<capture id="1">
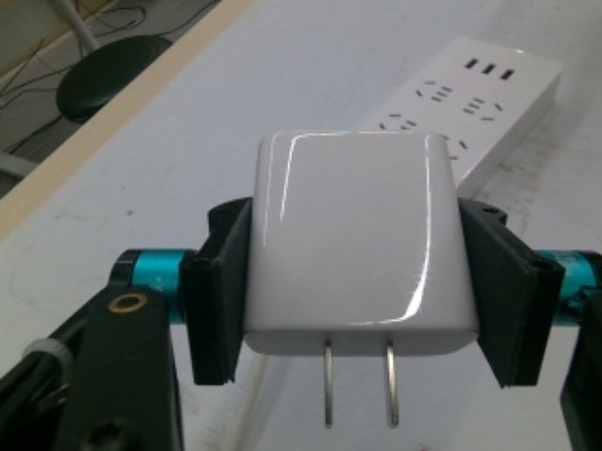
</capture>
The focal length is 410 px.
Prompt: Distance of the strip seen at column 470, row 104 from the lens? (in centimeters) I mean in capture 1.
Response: The z-distance from the camera to the strip seen at column 470, row 104 is 27.3 centimeters.

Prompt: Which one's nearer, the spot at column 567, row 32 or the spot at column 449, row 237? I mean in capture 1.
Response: Between the spot at column 567, row 32 and the spot at column 449, row 237, the one more in the foreground is the spot at column 449, row 237.

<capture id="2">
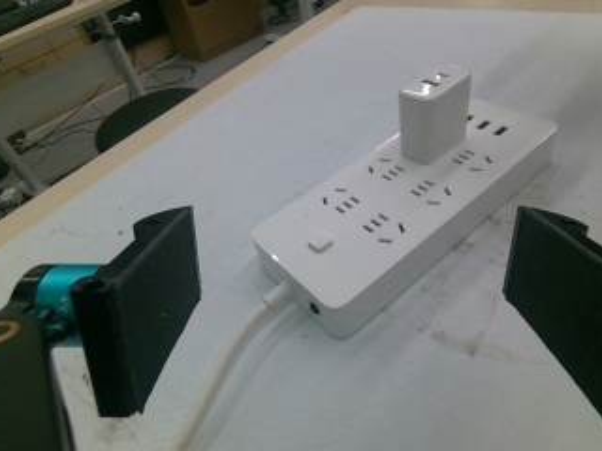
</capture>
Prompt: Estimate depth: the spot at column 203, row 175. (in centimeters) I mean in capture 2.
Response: By my estimate, the spot at column 203, row 175 is 37.0 centimeters from the camera.

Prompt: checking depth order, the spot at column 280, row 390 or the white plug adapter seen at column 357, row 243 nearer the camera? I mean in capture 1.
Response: Checking the spot at column 280, row 390 against the white plug adapter seen at column 357, row 243, the one with less depth is the white plug adapter seen at column 357, row 243.

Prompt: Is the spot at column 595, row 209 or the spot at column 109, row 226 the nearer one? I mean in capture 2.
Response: Between the spot at column 595, row 209 and the spot at column 109, row 226, the one closer to the camera is the spot at column 595, row 209.

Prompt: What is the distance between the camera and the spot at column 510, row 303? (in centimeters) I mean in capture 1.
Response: The spot at column 510, row 303 appears at a camera distance of 7.6 centimeters.

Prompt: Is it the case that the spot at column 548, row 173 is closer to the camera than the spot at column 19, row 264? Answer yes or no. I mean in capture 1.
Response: Yes

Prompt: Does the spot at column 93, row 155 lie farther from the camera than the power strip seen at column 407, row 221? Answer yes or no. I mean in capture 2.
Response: Yes

